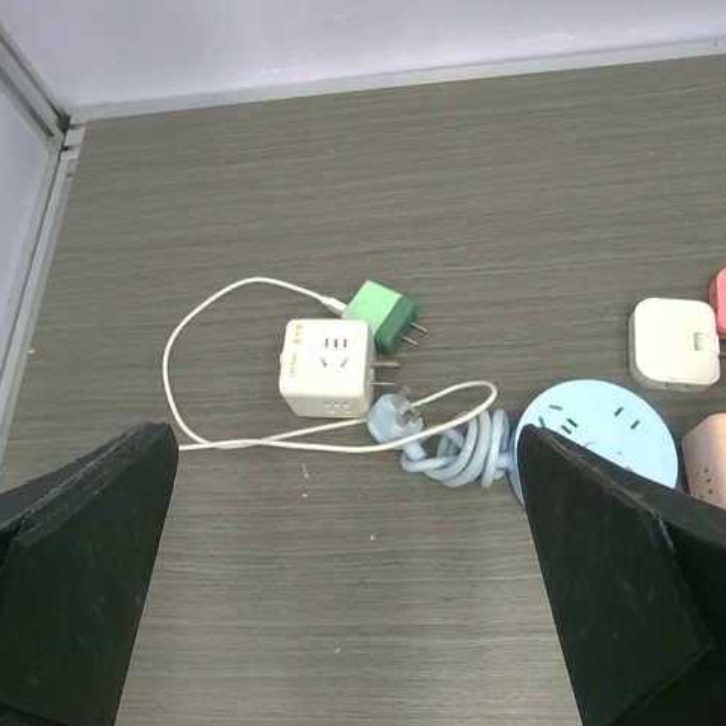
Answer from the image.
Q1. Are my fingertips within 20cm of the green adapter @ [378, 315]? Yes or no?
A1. No.

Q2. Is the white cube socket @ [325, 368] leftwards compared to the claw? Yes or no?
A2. Yes.

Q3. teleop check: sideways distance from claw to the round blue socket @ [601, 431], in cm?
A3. 15.8cm to the right, roughly.

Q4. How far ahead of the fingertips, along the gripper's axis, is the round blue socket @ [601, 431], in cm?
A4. About 12.5cm along the axis.

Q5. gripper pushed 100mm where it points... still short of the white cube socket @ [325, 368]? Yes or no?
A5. Yes.

